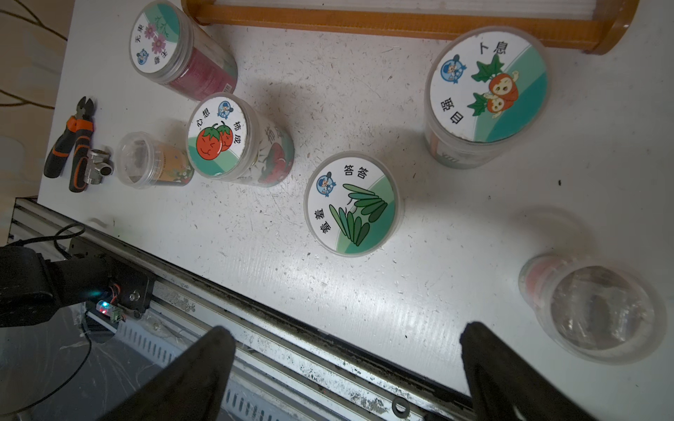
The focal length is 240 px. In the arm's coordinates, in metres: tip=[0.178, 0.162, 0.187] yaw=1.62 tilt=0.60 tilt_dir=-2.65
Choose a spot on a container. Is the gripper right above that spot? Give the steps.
Container: pixel (488, 84)
Where the gripper would land: (387, 265)
Offset right in the image ≈ 0.081 m
Offset up in the image ≈ 0.139 m
Image right, in the arm's axes = (cos(yaw), sin(yaw)) = (cos(1.62), sin(1.62)) = (-0.049, 0.999)
Image up, in the arm's axes = (-sin(yaw), cos(yaw)) = (-0.999, -0.049)
Move = offset right * image right + offset up * image up = 0.081 * (-0.049, 0.999) + 0.139 * (-0.999, -0.049) = (-0.143, 0.074) m
Goal = tip + move = (0.178, 0.162) + (-0.143, 0.074) = (0.035, 0.236) m
Length of the move = sqrt((-0.143)^2 + 0.074^2) = 0.161 m
Lined up (within 0.02 m)? 0.161 >= 0.02, so no
